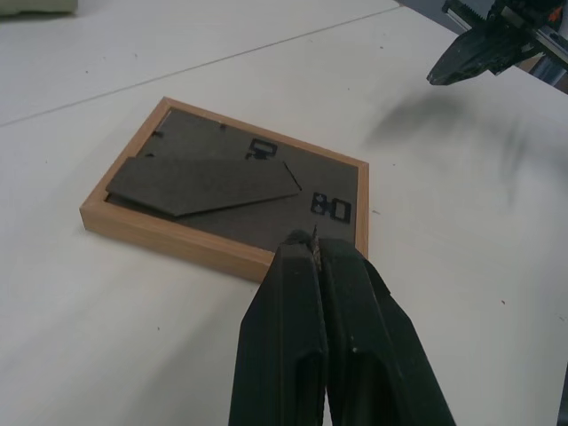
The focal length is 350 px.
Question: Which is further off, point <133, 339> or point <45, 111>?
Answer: Depth comparison of point <133, 339> and point <45, 111>: the farther is point <45, 111>.

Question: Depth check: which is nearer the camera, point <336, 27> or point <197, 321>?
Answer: Weighing point <336, 27> against point <197, 321> for camera distance, the nearer is point <197, 321>.

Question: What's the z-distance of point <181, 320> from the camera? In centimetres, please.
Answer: In this image, the depth of point <181, 320> is roughly 16.9 centimetres.

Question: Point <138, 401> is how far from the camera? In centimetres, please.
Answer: The distance from the camera to point <138, 401> comes out to 14.8 centimetres.

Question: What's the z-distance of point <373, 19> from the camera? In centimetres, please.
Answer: From the viewpoint of this photo, point <373, 19> is 48.9 centimetres away.

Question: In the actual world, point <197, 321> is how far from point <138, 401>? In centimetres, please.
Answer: Measured point to point, point <197, 321> and point <138, 401> are 4.1 centimetres apart.

